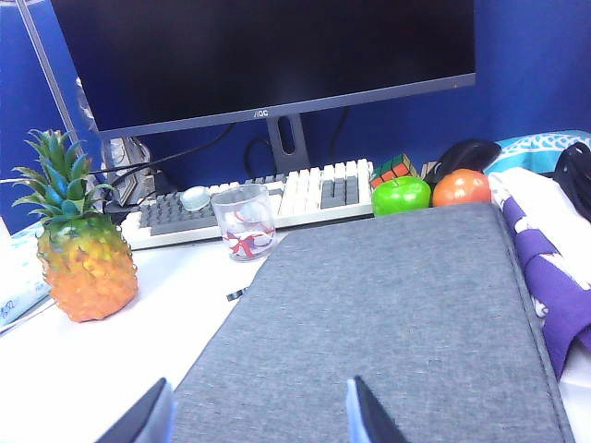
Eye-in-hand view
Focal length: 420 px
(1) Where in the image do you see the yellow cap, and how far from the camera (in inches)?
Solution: not in the image
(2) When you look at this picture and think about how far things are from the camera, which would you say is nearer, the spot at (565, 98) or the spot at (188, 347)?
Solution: spot at (188, 347)
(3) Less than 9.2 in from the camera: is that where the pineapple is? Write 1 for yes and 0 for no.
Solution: 0
